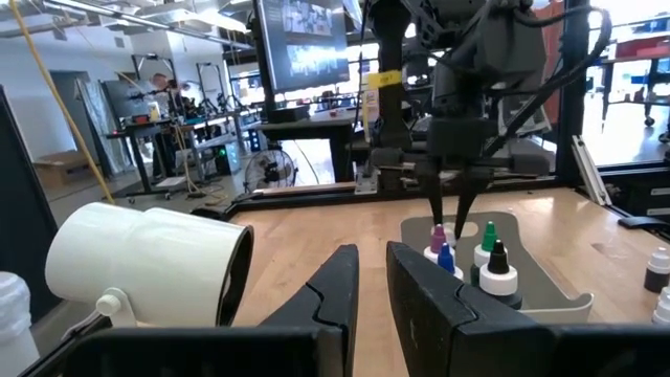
Q1. To set a sponge in the opposite half of the image from the black-tipped bottle seen at (498, 276), should the robot put it in the right or left half?
A1. left

Q2. Suppose the large white cylinder seen at (163, 254) leans over sideways onto the black-tipped bottle seen at (498, 276). Which side of the large white cylinder seen at (163, 254) should be propped, left or right, camera's view?
A2. right

Q3. Which side of the frame should the arm head for if it wants to touch the grey tray seen at (561, 312): left or right?
A3. right

Q4. Which side of the photo is the large white cylinder seen at (163, 254) not on, right or left?
A4. right

